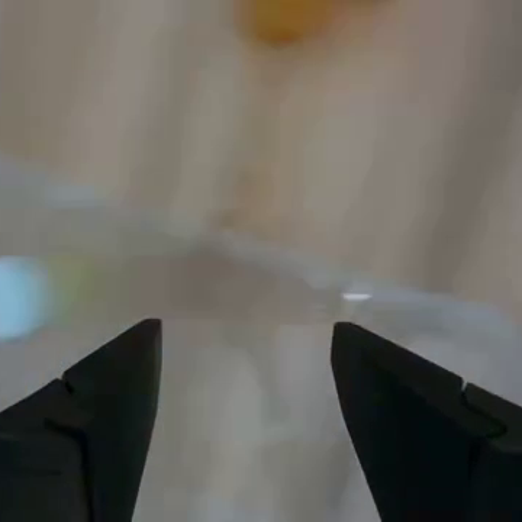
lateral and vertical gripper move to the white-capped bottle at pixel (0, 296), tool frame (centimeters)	left: 10.7, down: 3.0
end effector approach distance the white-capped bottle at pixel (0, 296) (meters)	0.097
